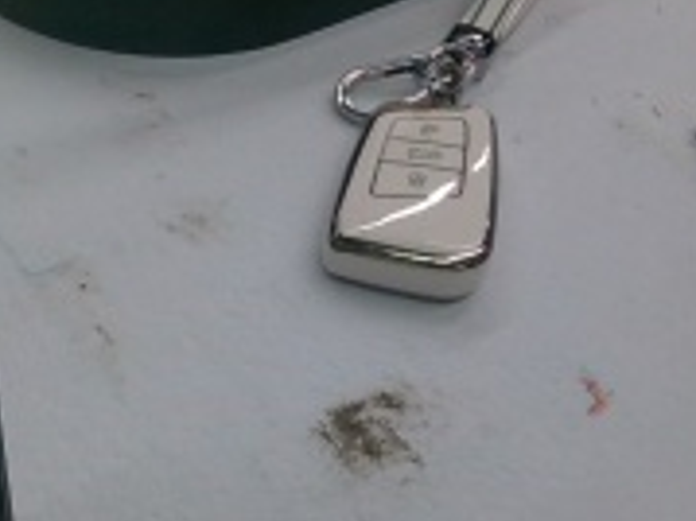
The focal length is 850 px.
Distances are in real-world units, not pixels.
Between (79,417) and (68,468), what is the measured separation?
0.48 inches

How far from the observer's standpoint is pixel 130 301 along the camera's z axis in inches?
7.76

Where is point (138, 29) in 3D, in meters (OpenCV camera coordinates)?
(-0.063, -0.069, 0.258)

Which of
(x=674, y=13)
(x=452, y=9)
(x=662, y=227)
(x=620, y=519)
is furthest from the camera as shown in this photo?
(x=674, y=13)

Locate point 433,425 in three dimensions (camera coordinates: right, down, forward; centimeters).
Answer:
(1.9, 3.7, 18.4)

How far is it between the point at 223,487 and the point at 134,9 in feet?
0.497

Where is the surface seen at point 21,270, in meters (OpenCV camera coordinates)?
(-0.078, 0.002, 0.199)

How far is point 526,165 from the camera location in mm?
253

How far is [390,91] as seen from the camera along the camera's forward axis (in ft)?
0.887

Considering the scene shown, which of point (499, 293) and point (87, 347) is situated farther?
point (499, 293)

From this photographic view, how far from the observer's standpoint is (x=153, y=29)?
0.847 ft

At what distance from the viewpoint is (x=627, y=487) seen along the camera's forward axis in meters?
0.180

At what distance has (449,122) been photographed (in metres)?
0.236

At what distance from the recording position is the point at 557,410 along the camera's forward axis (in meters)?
0.192

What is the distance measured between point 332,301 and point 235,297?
0.077 ft

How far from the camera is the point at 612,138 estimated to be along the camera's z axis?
268 millimetres

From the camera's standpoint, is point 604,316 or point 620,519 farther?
point 604,316

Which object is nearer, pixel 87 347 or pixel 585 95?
pixel 87 347

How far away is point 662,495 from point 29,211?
6.48 inches

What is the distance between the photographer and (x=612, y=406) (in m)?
0.195

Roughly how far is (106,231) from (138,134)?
39mm

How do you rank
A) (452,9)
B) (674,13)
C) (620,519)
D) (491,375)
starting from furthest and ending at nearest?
(674,13), (452,9), (491,375), (620,519)

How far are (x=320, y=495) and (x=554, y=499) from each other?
0.162 ft
